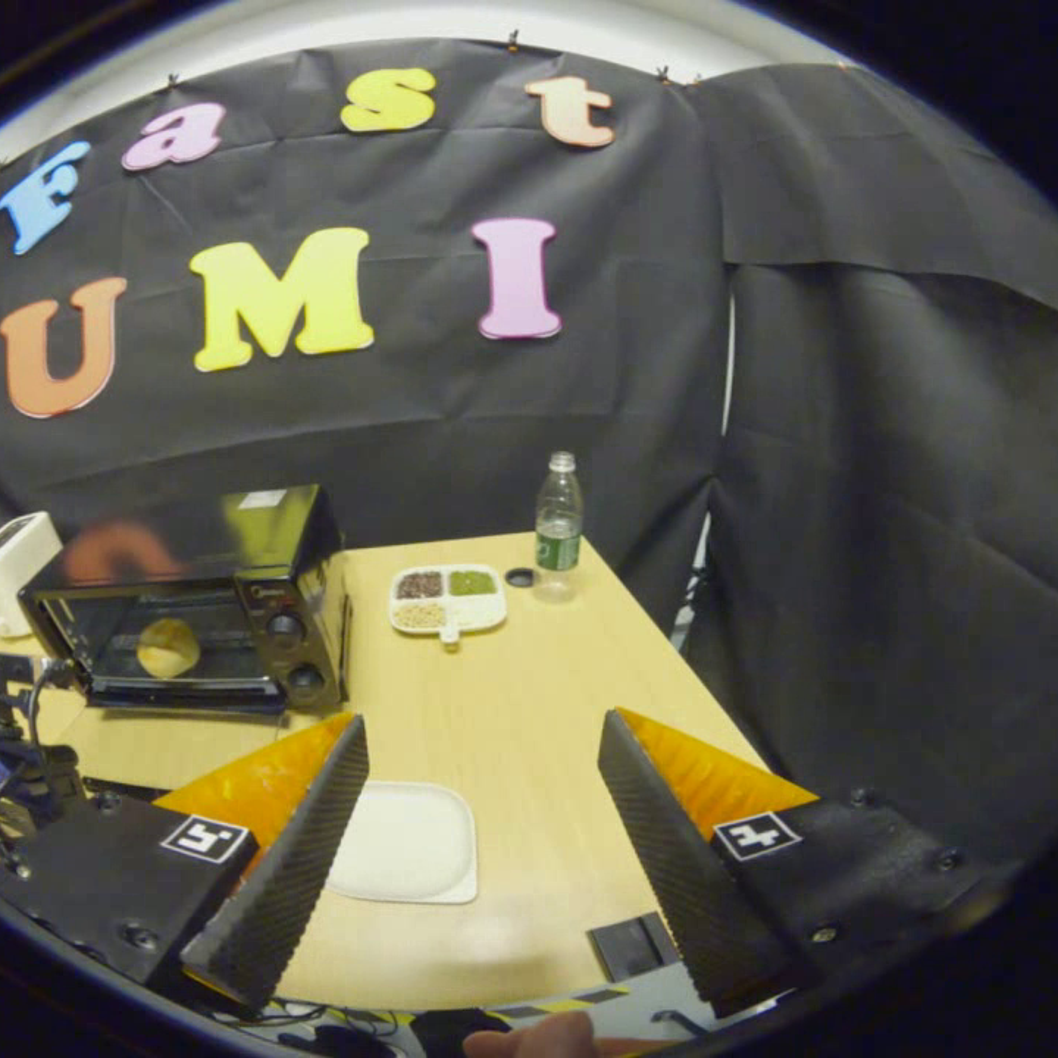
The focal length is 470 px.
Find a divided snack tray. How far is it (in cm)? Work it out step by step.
Pixel: (425, 585)
Edges: (389, 603), (502, 595)
Apparent size = sqrt((502 - 389)^2 + (603 - 595)^2) = 113 px
Physical size ≈ 15.4 cm
Distance from the camera = focal length * physical size / apparent size = 470 * 15.4 / 113 = 64.1 cm
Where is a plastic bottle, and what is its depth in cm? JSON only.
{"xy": [556, 509], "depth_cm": 57.9}
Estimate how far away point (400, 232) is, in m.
0.71
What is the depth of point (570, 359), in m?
0.86
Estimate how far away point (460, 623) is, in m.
0.58
